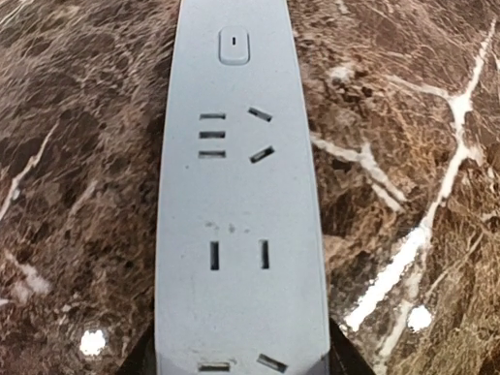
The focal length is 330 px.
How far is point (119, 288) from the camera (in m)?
0.113
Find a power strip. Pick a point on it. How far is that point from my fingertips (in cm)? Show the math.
Where the fingertips would meet: at (248, 337), depth ≈ 9.2 cm
Power strip: at (242, 305), depth ≈ 7.7 cm
Ahead = object depth - fingertip depth = 7.7 - 9.2 = -1.5 cm
Right of the fingertips ≈ -0.2 cm
Down from the fingertips ≈ -1.8 cm
Distance = √(ahead² + right² + down²) = √((-1.5)² + (-0.2)² + (-1.8)²) = 2.4 cm
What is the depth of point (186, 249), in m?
0.083
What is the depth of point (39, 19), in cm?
15.6
